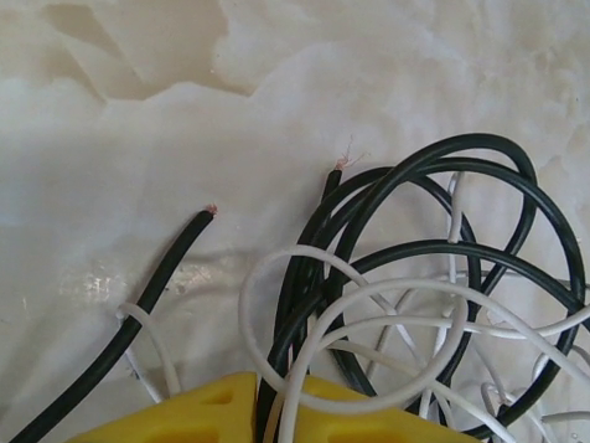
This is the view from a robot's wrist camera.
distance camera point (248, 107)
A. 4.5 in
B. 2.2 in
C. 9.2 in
A.
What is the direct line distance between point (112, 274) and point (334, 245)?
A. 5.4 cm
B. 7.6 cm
A.
